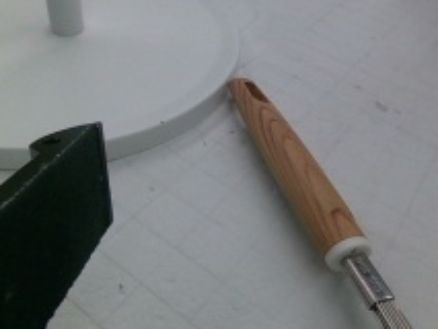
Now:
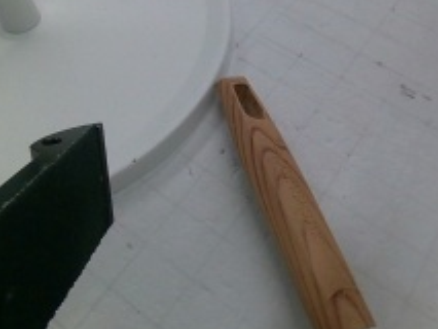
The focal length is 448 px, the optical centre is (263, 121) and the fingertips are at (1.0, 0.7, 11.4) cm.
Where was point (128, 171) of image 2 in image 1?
[155, 131]
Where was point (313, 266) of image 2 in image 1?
[315, 192]
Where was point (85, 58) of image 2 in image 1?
[119, 57]
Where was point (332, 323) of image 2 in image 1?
[332, 230]
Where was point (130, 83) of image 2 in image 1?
[157, 76]
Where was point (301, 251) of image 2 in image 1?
[304, 184]
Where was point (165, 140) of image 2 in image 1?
[186, 115]
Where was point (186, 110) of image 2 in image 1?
[204, 95]
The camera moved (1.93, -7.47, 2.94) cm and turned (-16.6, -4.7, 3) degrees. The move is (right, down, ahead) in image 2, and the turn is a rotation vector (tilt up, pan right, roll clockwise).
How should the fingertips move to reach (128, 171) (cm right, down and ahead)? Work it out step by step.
Match in image 1: (155, 131)
Lens distortion: small
Without the rotation = (155, 131) rotated by (16.6, 4.7, -3) degrees = (188, 4)
Parallax in y = 4 - 171 = -167 px
Pixels from centre = 4 - 121 = -117 px
Depth = (focal length · move down - pixels from centre · move ahead) / parallax = (448 · (-7.47) - (-117) · 2.94) / (-167) = (-3346.56 - (-343.98)) / (-167) = -3002.58 / (-167) = 18.0 cm
Right of the camera = (x - centre x) · depth / focal length = (128 - 263) · 18.0 / 448 = -5.4 cm
Down from the camera = (y - centre y) · depth / focal length = (171 - 121) · 18.0 / 448 = 2.0 cm
Offset = (right, down, depth) - fingertips = (-5.4, 2.0, 18.0) - (1.0, 0.7, 11.4) = (-6.4, 1.3, 6.6) cm
Between the fingers? no
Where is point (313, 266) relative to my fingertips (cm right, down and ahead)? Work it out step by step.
Match in image 1: (315, 192)
Lens distortion: small
Without the rotation = (315, 192) rotated by (16.6, 4.7, -3) degrees = (353, 57)
Parallax in y = 57 - 266 = -209 px
Pixels from centre = 57 - 121 = -64 px
Depth = (focal length · move down - pixels from centre · move ahead) / parallax = (448 · (-7.47) - (-64) · 2.94) / (-209) = (-3346.56 - (-188.16)) / (-209) = -3158.4 / (-209) = 15.1 cm
Right of the camera = (x - centre x) · depth / focal length = (313 - 263) · 15.1 / 448 = 1.7 cm
Down from the camera = (y - centre y) · depth / focal length = (266 - 121) · 15.1 / 448 = 4.9 cm
Offset = (right, down, depth) - fingertips = (1.7, 4.9, 15.1) - (1.0, 0.7, 11.4) = (0.7, 4.2, 3.7) cm
Between the fingers? no
